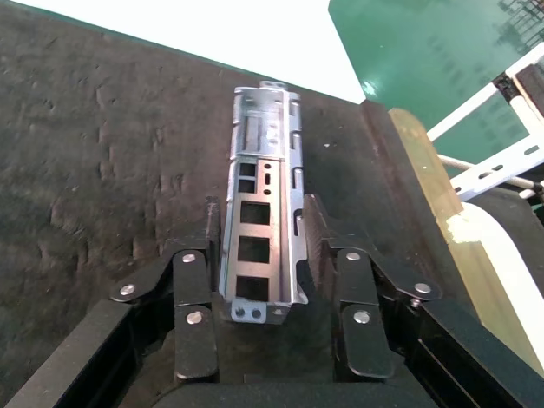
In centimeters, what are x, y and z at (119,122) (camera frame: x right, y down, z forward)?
(-7.7, -4.1, 18.4)

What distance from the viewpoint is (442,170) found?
299 millimetres

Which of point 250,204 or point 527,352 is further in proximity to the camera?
point 527,352

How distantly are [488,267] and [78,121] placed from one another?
0.858ft

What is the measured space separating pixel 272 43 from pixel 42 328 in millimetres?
469

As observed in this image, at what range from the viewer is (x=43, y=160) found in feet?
0.501

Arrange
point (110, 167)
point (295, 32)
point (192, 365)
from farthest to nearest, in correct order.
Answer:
point (295, 32)
point (110, 167)
point (192, 365)

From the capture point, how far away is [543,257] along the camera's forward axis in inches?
47.11

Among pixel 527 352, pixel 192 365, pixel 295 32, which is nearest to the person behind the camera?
pixel 192 365

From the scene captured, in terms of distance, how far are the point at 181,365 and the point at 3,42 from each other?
18.5 cm

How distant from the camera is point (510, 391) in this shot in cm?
7.6

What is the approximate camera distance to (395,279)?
0.113 m

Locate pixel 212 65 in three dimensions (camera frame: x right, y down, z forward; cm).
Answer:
(-4.0, -9.1, 24.6)

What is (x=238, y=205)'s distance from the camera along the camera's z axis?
0.170m

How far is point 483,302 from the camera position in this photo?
0.239 m

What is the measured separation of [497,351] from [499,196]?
1346mm

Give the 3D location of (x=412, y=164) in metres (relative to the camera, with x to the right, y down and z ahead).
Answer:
(0.102, -0.029, 0.286)

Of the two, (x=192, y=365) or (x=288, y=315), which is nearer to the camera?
(x=192, y=365)

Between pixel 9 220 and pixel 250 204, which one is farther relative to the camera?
pixel 250 204

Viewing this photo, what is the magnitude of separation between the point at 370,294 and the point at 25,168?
0.140m

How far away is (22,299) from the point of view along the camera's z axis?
0.123 metres

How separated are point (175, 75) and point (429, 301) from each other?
18.7 cm

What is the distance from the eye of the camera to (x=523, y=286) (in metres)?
0.363
